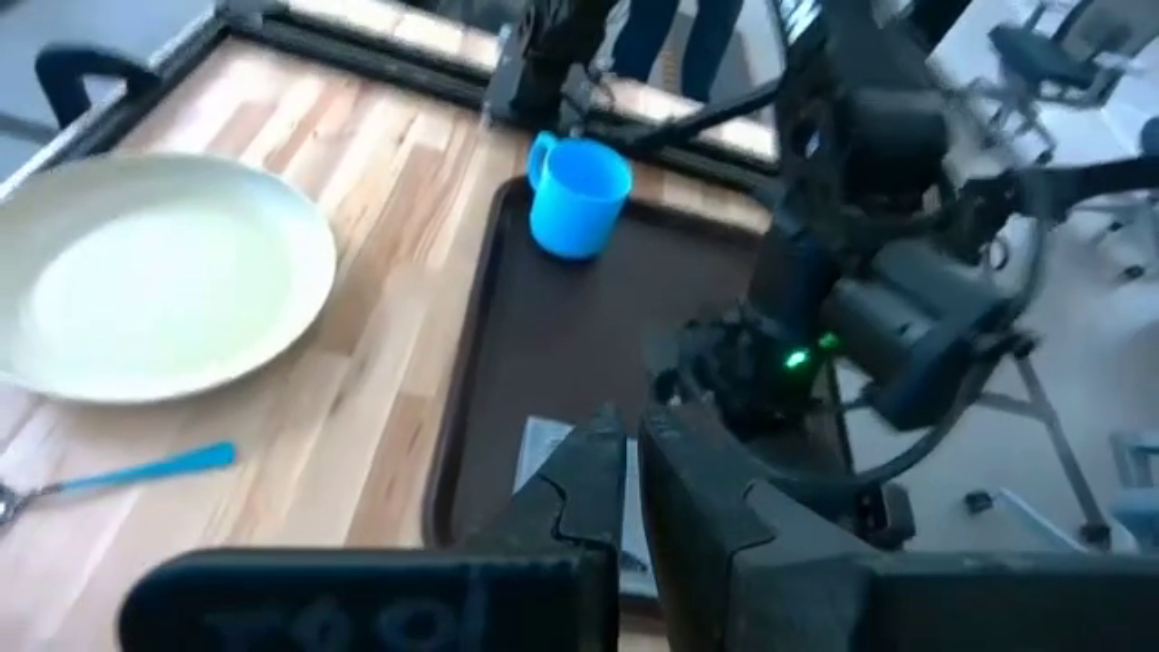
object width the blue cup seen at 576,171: 8.7 cm
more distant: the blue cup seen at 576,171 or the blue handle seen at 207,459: the blue cup
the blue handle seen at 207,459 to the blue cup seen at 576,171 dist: 40.8 cm
